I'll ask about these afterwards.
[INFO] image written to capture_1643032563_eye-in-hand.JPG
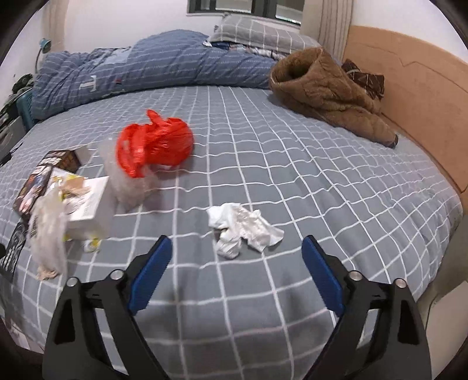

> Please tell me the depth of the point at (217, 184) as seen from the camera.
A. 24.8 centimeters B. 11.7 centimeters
A. 24.8 centimeters
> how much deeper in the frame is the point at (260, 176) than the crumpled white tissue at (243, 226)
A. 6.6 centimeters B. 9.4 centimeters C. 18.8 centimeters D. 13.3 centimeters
B. 9.4 centimeters
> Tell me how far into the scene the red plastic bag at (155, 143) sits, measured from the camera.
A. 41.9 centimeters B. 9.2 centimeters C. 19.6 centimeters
C. 19.6 centimeters
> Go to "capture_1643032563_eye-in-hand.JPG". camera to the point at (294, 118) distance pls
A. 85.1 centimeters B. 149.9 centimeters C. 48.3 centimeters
C. 48.3 centimeters
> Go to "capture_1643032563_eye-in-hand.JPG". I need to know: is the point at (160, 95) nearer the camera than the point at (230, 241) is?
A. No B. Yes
A. No
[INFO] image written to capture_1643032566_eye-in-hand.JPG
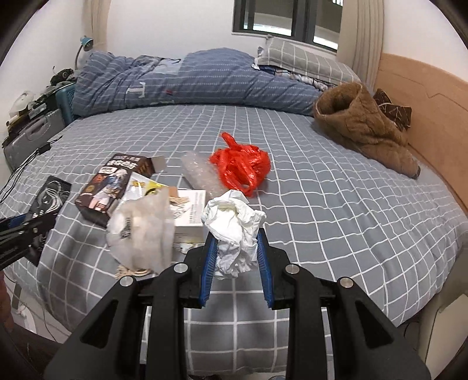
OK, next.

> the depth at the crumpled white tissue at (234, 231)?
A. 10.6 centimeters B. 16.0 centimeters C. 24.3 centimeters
A. 10.6 centimeters
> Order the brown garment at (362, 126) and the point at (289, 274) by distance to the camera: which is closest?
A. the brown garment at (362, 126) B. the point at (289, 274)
B. the point at (289, 274)
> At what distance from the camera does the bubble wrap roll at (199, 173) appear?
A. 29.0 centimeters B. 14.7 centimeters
A. 29.0 centimeters
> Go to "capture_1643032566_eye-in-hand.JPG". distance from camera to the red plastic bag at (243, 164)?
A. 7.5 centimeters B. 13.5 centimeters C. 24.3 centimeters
C. 24.3 centimeters
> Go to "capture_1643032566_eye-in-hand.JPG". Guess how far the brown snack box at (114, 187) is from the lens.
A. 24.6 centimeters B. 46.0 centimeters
A. 24.6 centimeters
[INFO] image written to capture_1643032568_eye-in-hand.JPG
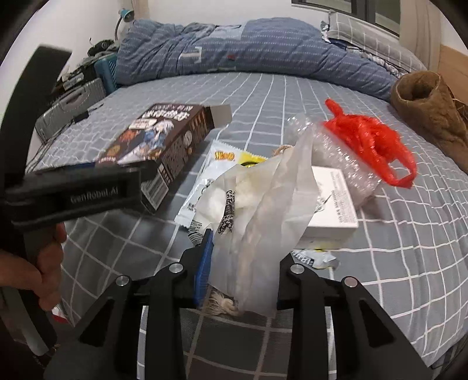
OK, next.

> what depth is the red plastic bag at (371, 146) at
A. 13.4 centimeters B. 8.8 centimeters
A. 13.4 centimeters
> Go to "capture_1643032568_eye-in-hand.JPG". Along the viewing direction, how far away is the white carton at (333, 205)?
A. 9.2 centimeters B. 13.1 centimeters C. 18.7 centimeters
B. 13.1 centimeters
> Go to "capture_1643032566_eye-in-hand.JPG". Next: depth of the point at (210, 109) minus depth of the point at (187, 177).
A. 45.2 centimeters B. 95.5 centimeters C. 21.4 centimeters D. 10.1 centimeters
A. 45.2 centimeters
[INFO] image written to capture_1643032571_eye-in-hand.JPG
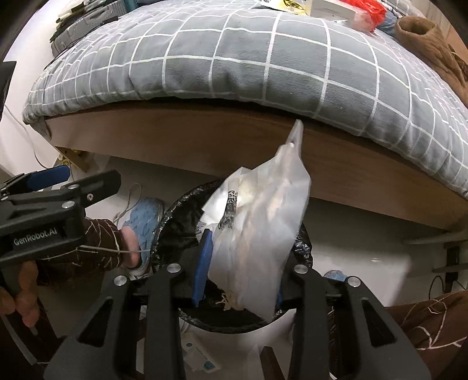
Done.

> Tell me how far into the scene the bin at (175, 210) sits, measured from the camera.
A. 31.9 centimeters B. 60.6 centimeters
A. 31.9 centimeters
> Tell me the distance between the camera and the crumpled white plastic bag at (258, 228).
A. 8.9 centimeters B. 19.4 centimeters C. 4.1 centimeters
A. 8.9 centimeters
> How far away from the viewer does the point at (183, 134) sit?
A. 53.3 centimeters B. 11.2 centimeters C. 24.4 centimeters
C. 24.4 centimeters
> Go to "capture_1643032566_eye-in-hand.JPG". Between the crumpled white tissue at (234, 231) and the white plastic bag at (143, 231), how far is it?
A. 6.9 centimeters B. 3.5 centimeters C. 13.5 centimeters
C. 13.5 centimeters
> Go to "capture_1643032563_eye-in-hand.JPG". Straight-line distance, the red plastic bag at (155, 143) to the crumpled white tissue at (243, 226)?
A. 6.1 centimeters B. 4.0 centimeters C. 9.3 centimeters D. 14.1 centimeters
D. 14.1 centimeters
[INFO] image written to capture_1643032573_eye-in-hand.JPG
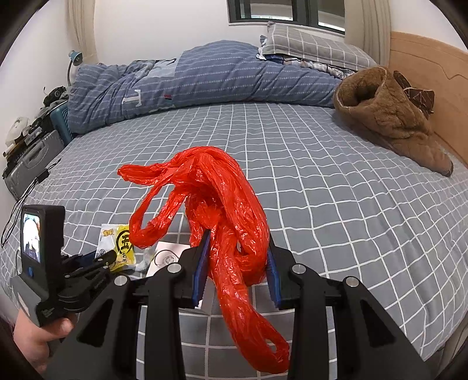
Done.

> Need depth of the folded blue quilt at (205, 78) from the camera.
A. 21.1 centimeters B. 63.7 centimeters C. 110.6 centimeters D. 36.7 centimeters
B. 63.7 centimeters
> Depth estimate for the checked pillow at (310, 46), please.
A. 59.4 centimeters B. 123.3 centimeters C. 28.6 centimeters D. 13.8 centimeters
A. 59.4 centimeters
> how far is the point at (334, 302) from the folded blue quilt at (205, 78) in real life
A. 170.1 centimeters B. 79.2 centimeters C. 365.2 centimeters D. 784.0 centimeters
B. 79.2 centimeters
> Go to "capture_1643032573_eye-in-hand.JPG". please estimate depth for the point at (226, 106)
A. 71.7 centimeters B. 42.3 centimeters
A. 71.7 centimeters
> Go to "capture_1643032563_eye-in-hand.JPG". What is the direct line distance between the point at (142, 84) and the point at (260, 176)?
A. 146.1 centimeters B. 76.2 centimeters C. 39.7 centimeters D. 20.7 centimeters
B. 76.2 centimeters
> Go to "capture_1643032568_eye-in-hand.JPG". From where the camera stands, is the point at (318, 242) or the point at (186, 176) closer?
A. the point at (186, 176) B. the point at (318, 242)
B. the point at (318, 242)
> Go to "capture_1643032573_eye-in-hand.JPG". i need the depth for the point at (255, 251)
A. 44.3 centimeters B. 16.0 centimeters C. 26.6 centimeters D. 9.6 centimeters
D. 9.6 centimeters
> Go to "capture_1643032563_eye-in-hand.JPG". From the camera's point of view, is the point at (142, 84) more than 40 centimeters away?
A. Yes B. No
A. Yes
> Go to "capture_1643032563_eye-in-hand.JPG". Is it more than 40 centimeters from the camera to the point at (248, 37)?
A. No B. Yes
B. Yes
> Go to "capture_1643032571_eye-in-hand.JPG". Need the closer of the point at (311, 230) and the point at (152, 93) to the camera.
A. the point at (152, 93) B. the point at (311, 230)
A. the point at (152, 93)
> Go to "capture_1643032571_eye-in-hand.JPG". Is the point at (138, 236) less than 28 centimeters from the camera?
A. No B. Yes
A. No
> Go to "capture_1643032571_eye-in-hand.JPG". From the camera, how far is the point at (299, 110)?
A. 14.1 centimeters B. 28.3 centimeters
A. 14.1 centimeters
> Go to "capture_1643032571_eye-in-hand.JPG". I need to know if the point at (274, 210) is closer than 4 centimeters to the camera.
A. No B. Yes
A. No
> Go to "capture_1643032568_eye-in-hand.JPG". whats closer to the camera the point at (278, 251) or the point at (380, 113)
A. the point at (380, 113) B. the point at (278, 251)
B. the point at (278, 251)
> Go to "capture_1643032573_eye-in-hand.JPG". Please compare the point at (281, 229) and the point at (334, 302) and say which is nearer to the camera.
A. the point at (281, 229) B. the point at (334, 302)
B. the point at (334, 302)
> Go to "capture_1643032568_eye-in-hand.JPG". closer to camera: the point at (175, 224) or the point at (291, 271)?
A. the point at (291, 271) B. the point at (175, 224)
A. the point at (291, 271)
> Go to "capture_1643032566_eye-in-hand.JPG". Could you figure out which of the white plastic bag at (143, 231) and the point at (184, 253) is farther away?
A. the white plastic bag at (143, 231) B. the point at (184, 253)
B. the point at (184, 253)
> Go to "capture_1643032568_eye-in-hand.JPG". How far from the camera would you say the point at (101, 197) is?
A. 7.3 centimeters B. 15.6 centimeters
A. 7.3 centimeters
